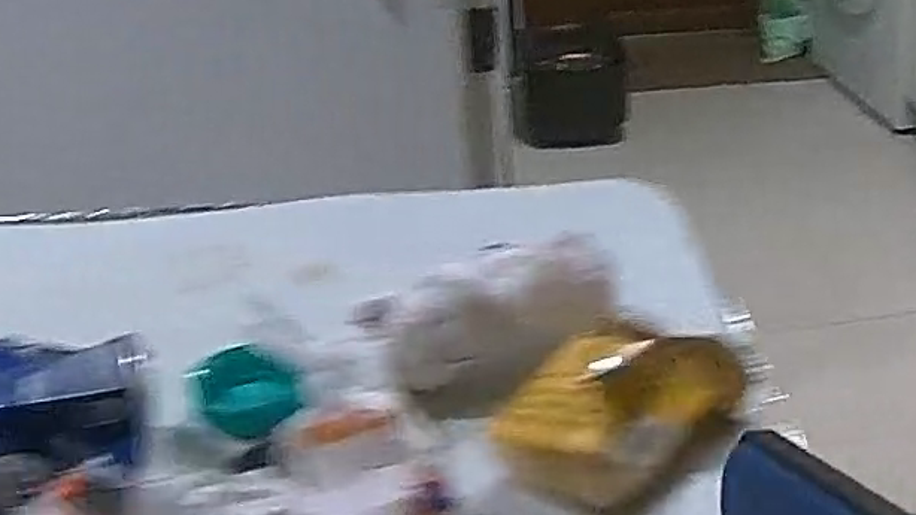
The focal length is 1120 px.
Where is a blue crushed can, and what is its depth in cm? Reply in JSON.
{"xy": [21, 399], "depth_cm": 39.7}
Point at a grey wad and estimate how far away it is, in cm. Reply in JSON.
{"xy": [490, 309], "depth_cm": 45.3}
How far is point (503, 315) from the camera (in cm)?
45.5
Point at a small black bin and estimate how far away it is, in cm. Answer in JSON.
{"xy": [570, 82], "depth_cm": 259.5}
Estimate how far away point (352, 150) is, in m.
1.216
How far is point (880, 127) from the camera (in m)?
2.550
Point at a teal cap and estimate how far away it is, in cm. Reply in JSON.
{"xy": [243, 390], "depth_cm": 47.2}
